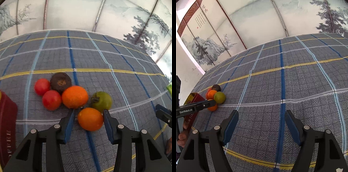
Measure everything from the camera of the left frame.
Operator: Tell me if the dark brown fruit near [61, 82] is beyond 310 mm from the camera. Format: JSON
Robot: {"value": false}
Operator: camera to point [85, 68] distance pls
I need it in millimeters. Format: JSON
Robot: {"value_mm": 199}
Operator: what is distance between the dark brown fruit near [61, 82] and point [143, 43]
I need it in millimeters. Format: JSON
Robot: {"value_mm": 1039}
